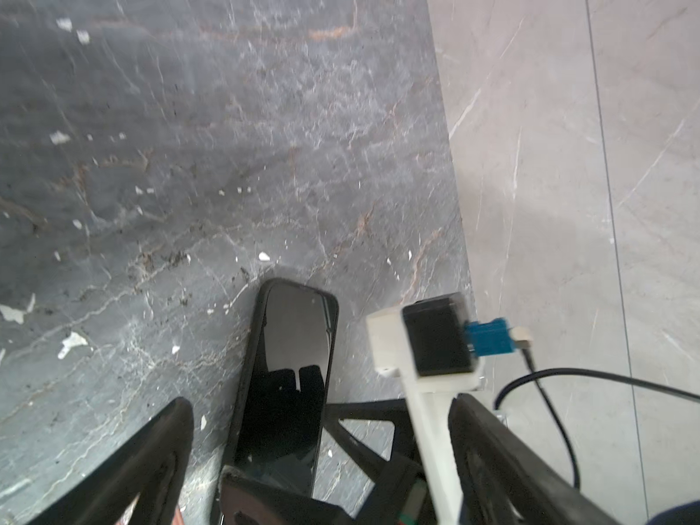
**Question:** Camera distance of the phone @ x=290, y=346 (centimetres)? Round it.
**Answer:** 22

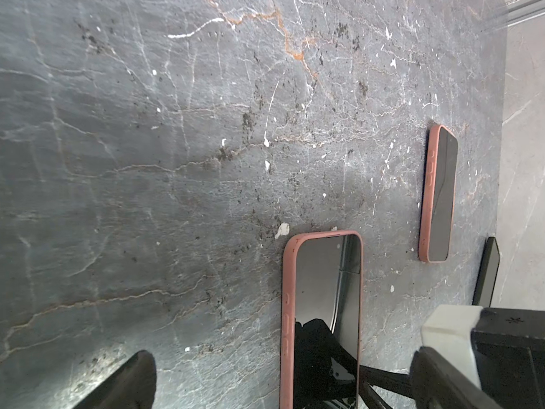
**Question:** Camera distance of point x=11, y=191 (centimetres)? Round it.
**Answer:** 10

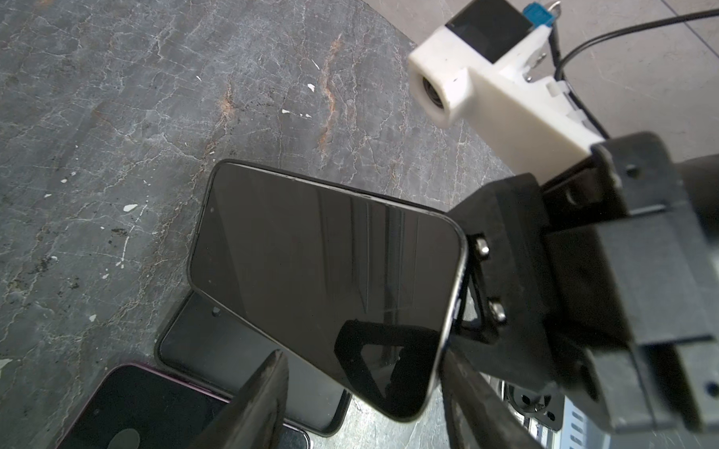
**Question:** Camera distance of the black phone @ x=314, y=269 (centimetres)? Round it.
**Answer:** 12

